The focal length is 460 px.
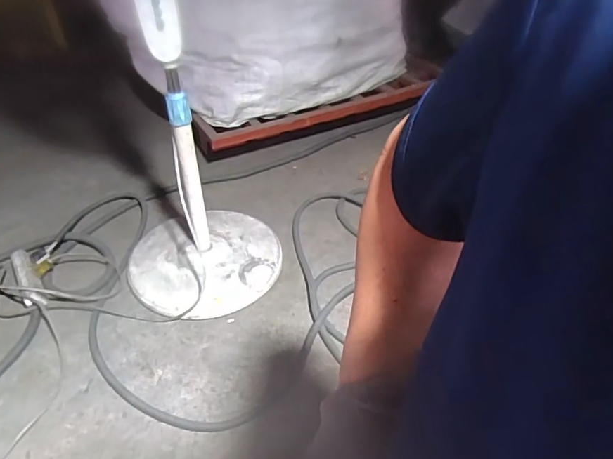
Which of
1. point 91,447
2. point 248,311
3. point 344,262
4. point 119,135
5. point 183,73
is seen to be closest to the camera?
point 91,447

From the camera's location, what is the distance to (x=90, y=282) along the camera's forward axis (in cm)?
104.6

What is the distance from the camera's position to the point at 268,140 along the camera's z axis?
1434 mm

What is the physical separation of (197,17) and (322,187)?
1.833 feet

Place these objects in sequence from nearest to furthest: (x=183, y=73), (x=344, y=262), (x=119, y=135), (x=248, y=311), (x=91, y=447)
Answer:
(x=91, y=447), (x=248, y=311), (x=344, y=262), (x=183, y=73), (x=119, y=135)

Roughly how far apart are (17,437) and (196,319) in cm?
37.9

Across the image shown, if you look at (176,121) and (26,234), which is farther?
(26,234)

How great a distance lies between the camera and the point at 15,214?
1.222 metres

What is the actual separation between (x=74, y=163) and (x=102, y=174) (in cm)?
11.9

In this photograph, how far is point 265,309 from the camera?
39.84 inches

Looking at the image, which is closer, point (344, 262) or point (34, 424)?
point (34, 424)

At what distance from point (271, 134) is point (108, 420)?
0.900m

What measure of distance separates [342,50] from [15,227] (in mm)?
1013

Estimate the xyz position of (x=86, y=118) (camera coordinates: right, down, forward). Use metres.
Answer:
(-0.763, -0.384, 1.555)

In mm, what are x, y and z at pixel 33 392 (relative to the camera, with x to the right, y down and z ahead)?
(-519, 311, 846)

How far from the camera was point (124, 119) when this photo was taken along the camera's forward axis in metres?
1.598

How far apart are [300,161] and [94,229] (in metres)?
0.620

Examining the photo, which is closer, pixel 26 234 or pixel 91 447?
pixel 91 447

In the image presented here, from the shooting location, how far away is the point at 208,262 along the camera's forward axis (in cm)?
107.7

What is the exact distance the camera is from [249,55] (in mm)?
1252

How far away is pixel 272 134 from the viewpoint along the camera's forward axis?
1.398 m

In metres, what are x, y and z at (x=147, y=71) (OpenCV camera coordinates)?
(-0.540, -0.535, 1.532)

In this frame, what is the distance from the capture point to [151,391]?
33.82 inches
